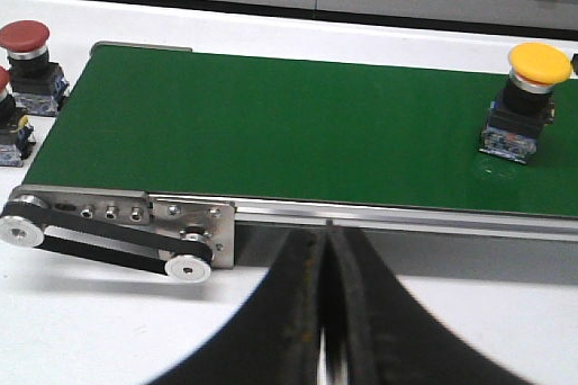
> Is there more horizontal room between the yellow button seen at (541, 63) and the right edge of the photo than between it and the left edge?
No.
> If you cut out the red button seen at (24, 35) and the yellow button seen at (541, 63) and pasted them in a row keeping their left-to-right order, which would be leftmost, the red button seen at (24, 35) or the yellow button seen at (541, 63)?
The red button.
